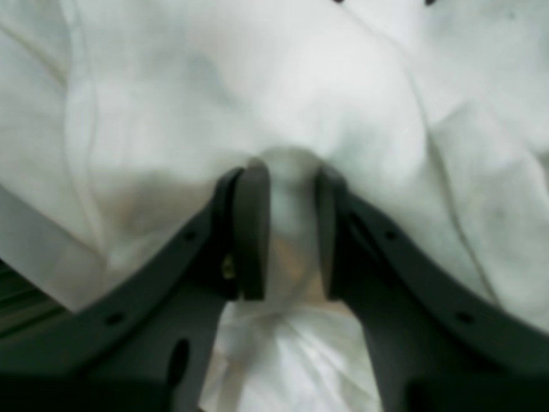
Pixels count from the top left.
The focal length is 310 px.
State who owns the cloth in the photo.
The photo can't show that.
The surface at <30, 86> and the surface at <452, 222>: which one is nearer to the camera?
The surface at <452, 222>.
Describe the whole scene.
A rumpled, pale white cloth with folds and seams fills most of the slightly blurry view. Two black gripper fingers reach in from the bottom, with their tips over the cloth. A small dark green patch shows at the lower left.
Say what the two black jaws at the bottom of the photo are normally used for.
Gripping and holding objects.
